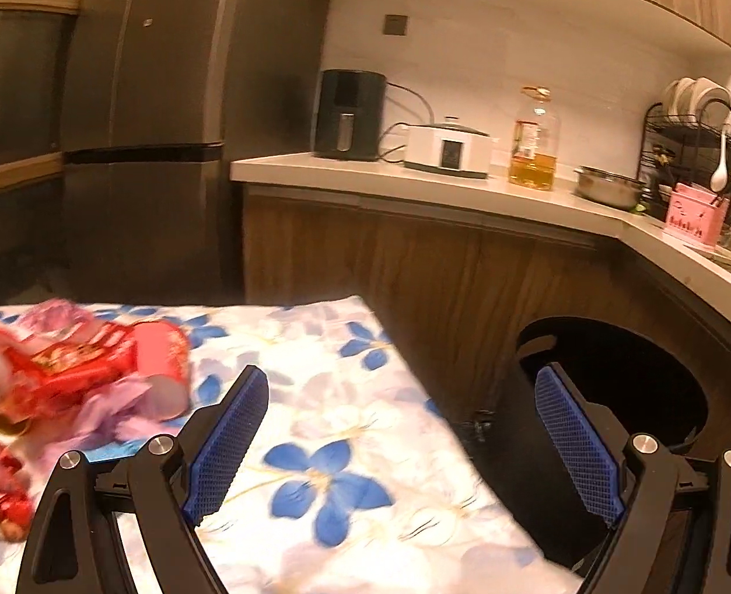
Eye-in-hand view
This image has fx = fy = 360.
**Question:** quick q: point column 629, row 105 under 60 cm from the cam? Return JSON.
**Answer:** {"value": false}

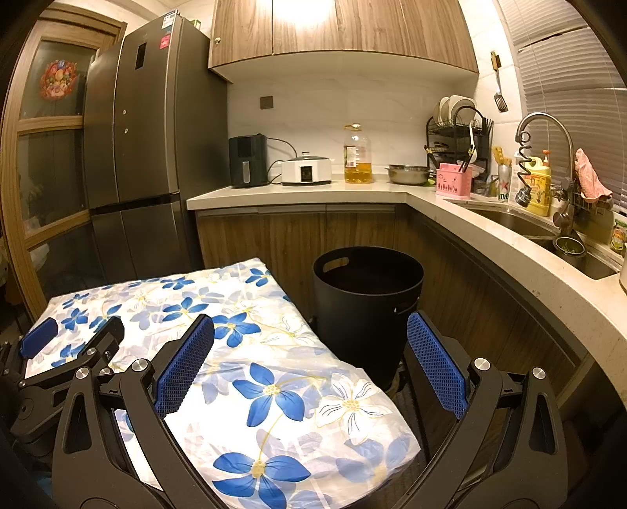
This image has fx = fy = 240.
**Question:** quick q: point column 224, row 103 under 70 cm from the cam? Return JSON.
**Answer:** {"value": false}

